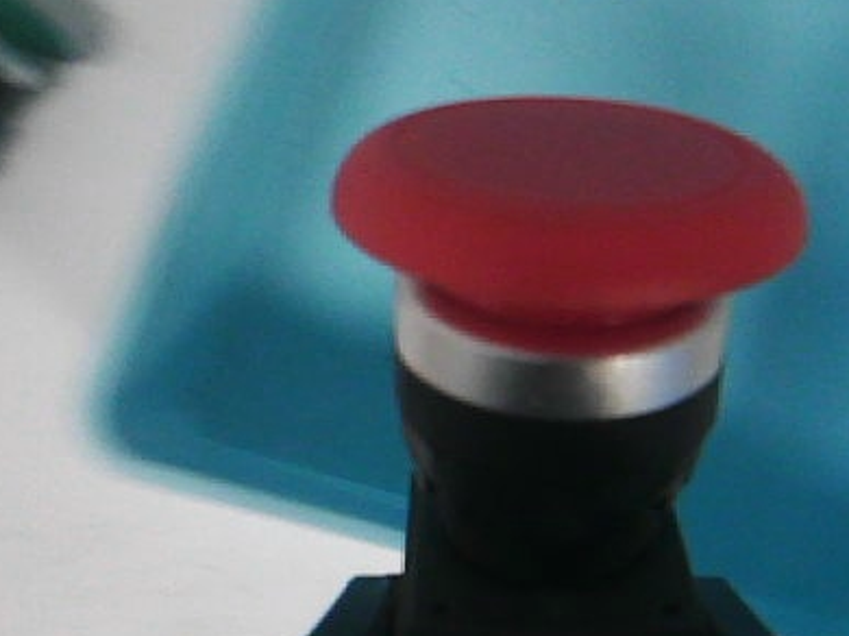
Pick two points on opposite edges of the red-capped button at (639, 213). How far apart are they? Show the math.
Real span ≈ 3.9 cm
Edge pixels: (336, 213), (806, 213)
Apparent span = 806 - 336 = 470 px
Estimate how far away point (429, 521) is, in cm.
11.0
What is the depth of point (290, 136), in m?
0.302
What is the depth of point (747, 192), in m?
0.087
